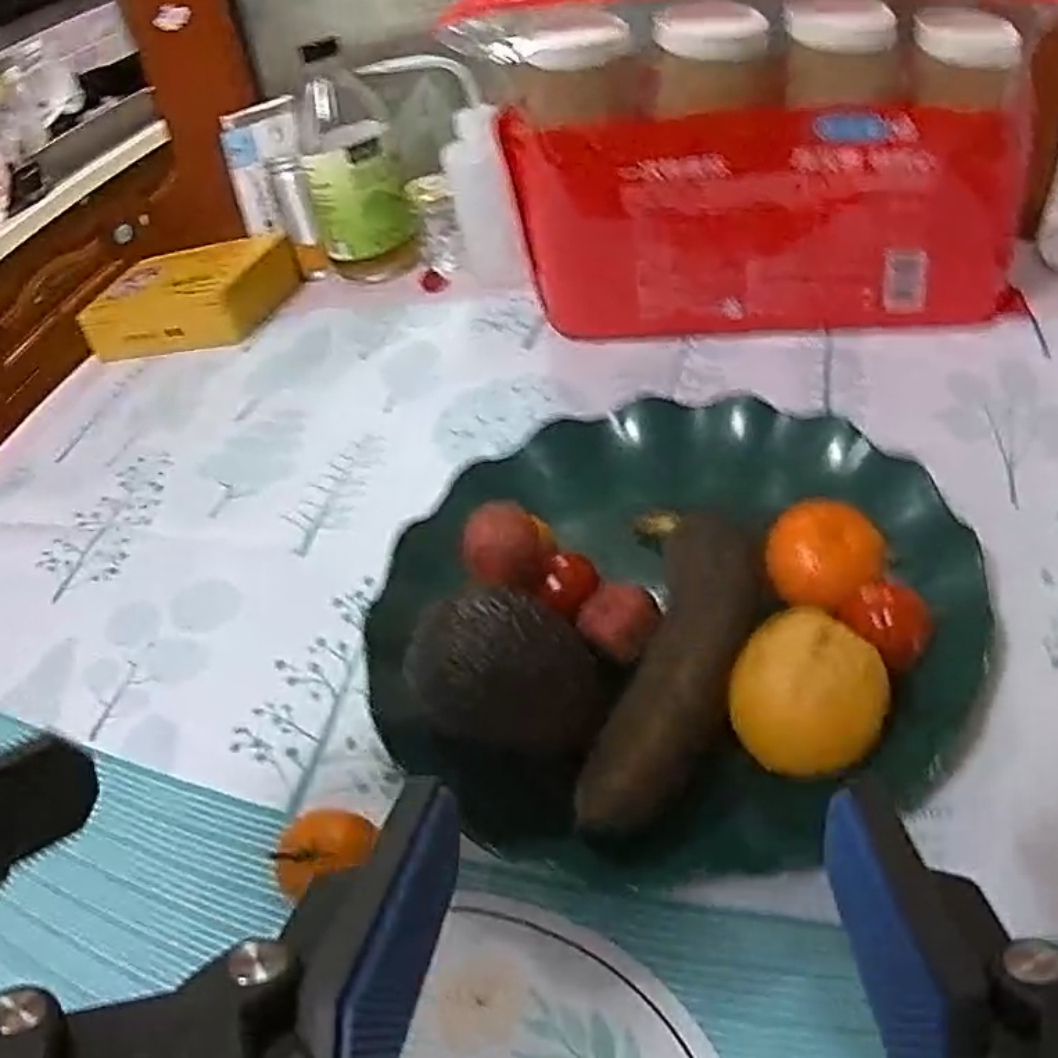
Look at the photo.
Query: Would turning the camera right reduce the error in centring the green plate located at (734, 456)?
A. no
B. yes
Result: B.
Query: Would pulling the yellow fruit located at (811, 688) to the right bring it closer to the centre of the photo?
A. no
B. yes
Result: A.
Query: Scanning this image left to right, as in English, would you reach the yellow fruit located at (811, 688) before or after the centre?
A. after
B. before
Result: A.
